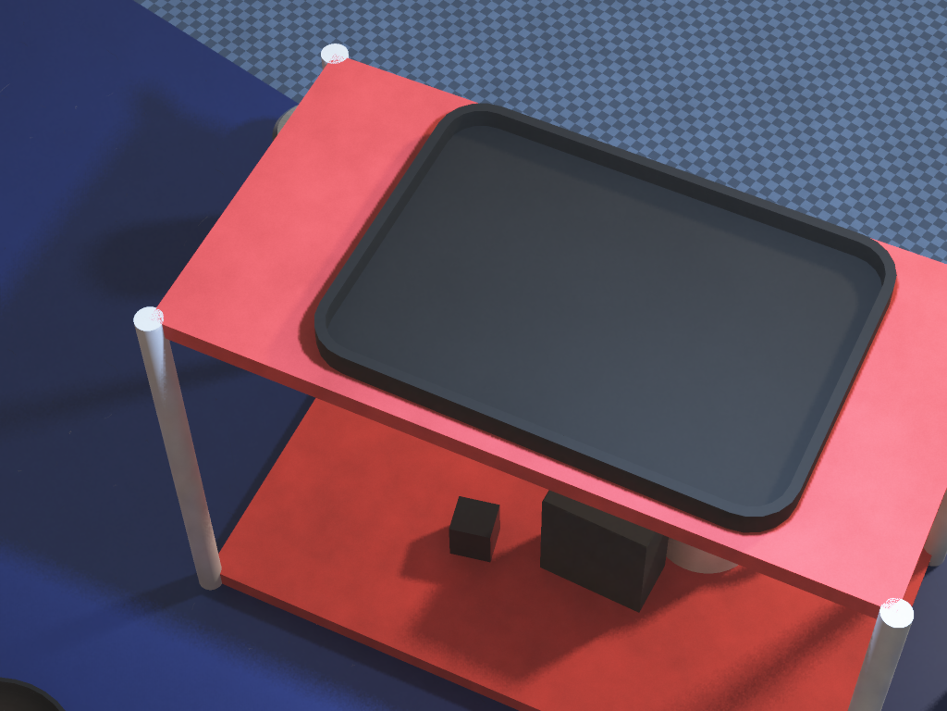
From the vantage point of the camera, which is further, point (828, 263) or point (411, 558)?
point (411, 558)

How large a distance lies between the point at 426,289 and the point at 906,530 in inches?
11.97

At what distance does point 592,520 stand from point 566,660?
0.106 metres

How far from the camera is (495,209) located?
120.1cm

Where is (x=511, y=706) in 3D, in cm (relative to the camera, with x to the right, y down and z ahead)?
(2.6, 23.5, 135.0)

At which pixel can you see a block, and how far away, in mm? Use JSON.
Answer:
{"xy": [474, 529], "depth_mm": 1377}

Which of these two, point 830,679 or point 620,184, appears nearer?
point 620,184

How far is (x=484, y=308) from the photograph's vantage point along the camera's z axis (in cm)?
115.9

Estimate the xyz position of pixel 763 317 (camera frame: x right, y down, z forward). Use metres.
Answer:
(0.166, -0.022, 1.153)

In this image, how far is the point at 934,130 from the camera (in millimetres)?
2822

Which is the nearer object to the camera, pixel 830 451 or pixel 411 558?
pixel 830 451

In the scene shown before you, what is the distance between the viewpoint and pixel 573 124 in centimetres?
283.6

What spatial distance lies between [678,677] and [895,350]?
1.037 ft

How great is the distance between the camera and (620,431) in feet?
3.638

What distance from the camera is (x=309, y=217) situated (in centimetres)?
120.4

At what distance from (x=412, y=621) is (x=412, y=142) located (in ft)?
1.117

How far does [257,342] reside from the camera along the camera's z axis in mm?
1151

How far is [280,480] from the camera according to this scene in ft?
4.725
